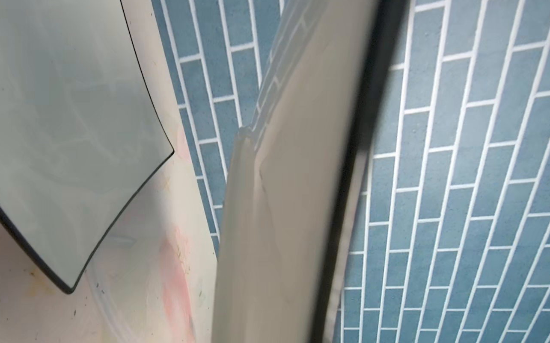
In this picture, how far from the camera is the surface at (435,278)? Roughly is fine. Say it as you would aloud.
Twenty-four inches.
How much farther than the surface at (46,322) is the surface at (482,83) from the camera? Roughly is fine. Say it as you would aloud.
Twelve inches.
Is the surface at (230,55) nearer the camera than the surface at (513,173) is? (yes/no)
Yes.
Report the depth value at the surface at (25,63). Roughly is fine. Say it as you would aloud.
Seven inches.
What distance is the surface at (145,220) from the camera at? Roughly is fine. Say it as you would aloud.
Twelve inches.
How far is the surface at (435,278) from the surface at (230,55)? Roughly is fine. Say it as you would aloud.
Twenty-two inches.
